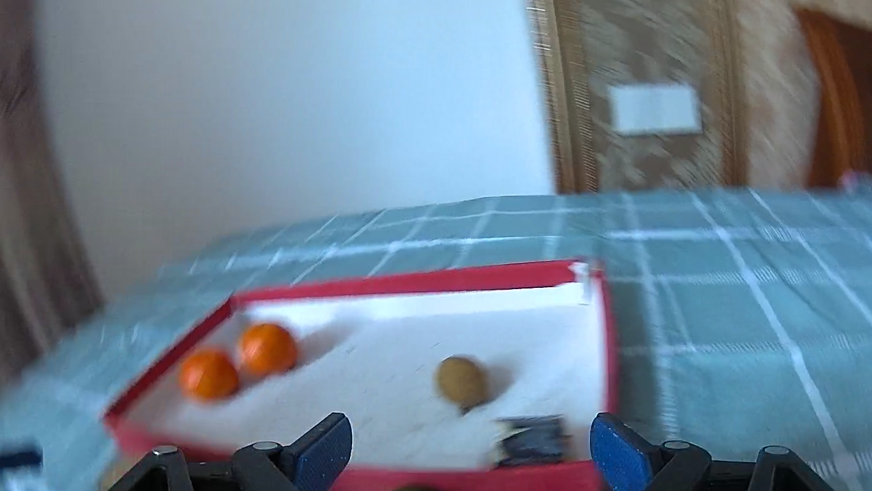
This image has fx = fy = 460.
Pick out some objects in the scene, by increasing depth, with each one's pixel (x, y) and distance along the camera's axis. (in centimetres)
- light brown round fruit: [460, 380], 24.6 cm
- orange fruit: [208, 374], 27.7 cm
- orange fruit: [264, 349], 29.6 cm

